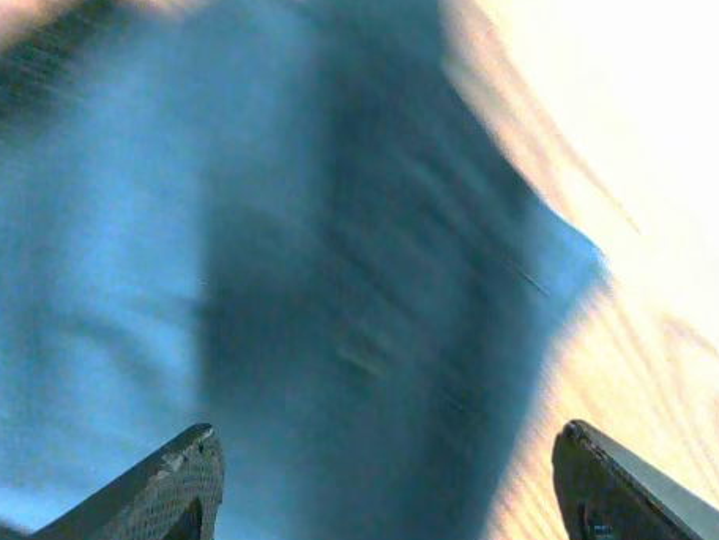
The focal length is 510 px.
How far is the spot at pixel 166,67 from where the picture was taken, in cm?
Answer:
30.4cm.
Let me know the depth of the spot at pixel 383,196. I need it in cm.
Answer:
34.4cm.
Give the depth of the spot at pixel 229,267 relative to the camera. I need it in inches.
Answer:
12.1in.
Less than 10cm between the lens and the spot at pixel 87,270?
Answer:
No.
